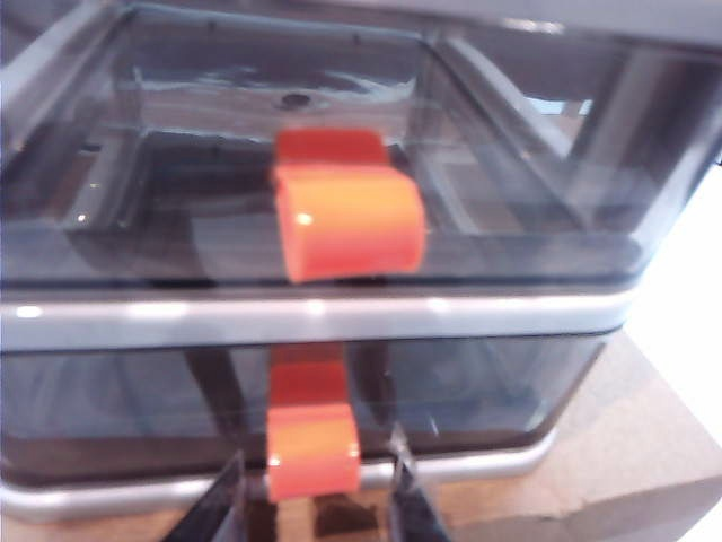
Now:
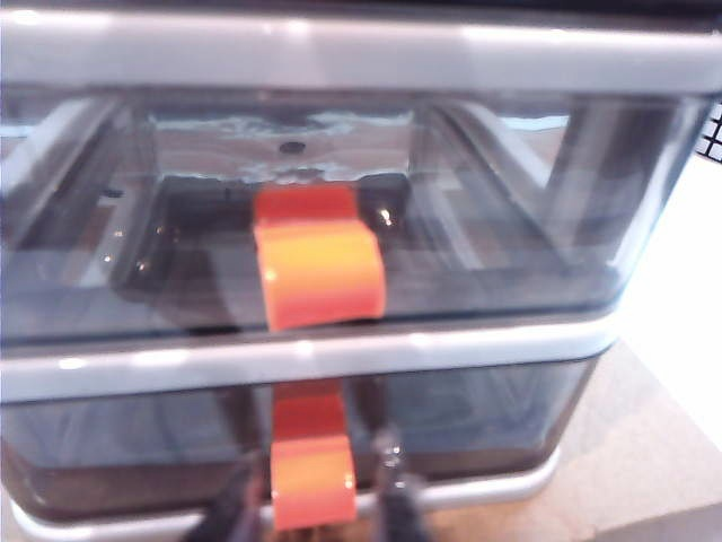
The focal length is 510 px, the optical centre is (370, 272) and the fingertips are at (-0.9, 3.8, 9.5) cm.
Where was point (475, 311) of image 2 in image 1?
[489, 275]
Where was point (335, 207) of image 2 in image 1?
[364, 151]
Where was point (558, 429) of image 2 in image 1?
[562, 404]
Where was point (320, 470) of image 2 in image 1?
[323, 438]
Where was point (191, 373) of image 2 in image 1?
[189, 328]
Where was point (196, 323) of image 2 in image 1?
[197, 275]
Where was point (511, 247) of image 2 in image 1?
[527, 216]
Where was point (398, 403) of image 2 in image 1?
[398, 374]
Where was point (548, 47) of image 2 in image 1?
out of view
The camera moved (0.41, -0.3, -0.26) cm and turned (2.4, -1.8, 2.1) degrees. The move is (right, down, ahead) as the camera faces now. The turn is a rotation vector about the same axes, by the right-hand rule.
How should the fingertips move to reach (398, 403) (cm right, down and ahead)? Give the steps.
In image 1: (398, 374)
Lens distortion: small
Corrected for the turn = (398, 374) rotated by (-2.4, 1.8, -2.1) degrees = (419, 395)
Parallax in x = 419 - 398 = 21 px
Pixels from centre = 419 - 370 = 49 px
Depth = (focal length * move right - pixels from centre * move ahead) / parallax = (510 * 0.41 - 49 * (-0.26)) / 21 = (209.1 - (-12.74)) / 21 = 221.84 / 21 = 10.6 cm
Right of the camera = (x - centre x) * depth / focal length = (398 - 370) * 10.6 / 510 = 0.6 cm
Down from the camera = (y - centre y) * depth / focal length = (403 - 272) * 10.6 / 510 = 2.7 cm
From the fingertips = (right, down, depth) - fingertips = (0.6, 2.7, 10.6) - (-0.9, 3.8, 9.5) = (1.5, -1.1, 1.1) cm
Would the fingertips close on that exact spot? no
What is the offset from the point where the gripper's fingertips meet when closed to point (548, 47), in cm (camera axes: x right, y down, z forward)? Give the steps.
In image 1: out of view, so can't triangulate
Depth ≈ 7.6 cm
Right of the camera = (x - centre x) * depth / focal length = (548 - 370) * 7.6 / 510 = 2.7 cm
Down from the camera = (y - centre y) * depth / focal length = (47 - 272) * 7.6 / 510 = -3.4 cm
From the fingertips = (right, down, depth) - fingertips = (2.7, -3.4, 7.6) - (-0.9, 3.8, 9.5) = (3.6, -7.2, -1.9) cm
Would the fingertips close on that exact spot? no
